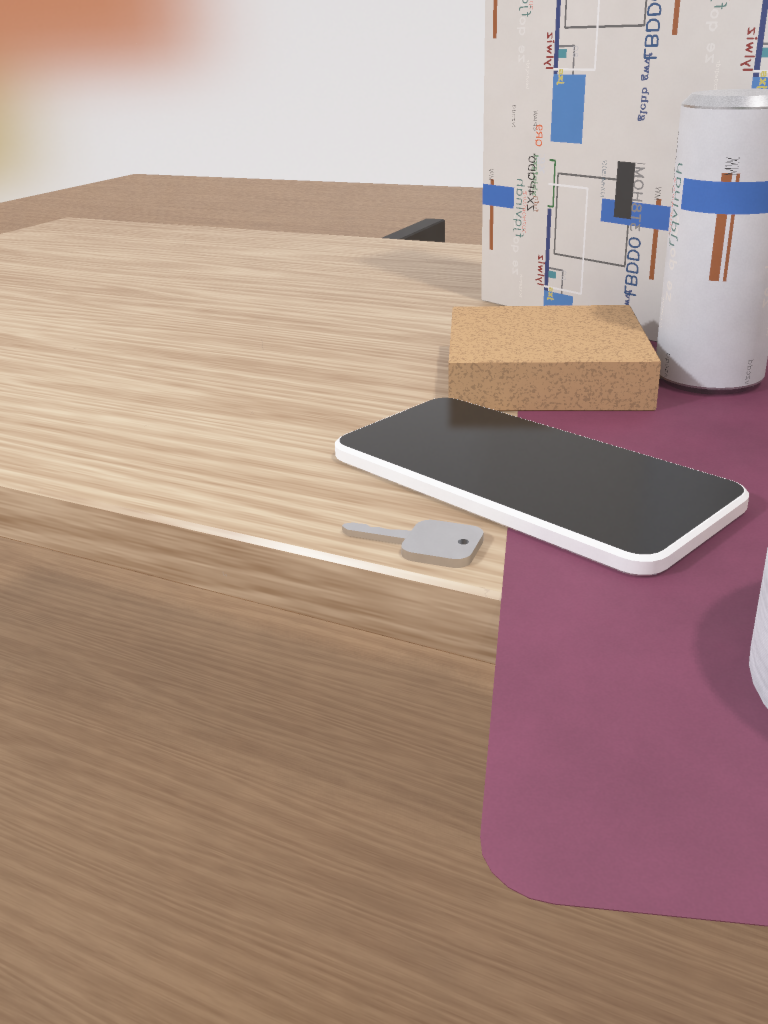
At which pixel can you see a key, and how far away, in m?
(428, 541), 0.336 m

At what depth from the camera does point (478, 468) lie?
0.378 m

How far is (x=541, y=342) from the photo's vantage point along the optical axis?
46.6cm

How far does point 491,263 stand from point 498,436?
249 mm

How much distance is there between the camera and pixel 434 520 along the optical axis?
0.350 meters

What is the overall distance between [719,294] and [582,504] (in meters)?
0.158

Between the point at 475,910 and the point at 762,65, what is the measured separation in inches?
31.34

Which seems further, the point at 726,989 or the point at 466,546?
the point at 726,989

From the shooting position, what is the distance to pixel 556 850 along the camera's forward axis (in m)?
0.214

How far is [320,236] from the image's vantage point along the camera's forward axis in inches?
33.47

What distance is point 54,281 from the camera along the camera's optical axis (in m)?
0.729

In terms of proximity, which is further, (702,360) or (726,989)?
(726,989)

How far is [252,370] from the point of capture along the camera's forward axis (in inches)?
20.58

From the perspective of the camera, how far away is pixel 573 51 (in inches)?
20.54

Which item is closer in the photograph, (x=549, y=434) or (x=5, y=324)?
(x=549, y=434)

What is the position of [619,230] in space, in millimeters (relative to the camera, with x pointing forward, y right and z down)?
(536, 133, -159)

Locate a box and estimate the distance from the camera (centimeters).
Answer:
(552, 358), 44.4 centimeters

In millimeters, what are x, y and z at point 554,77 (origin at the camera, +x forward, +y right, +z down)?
(536, 96, -245)
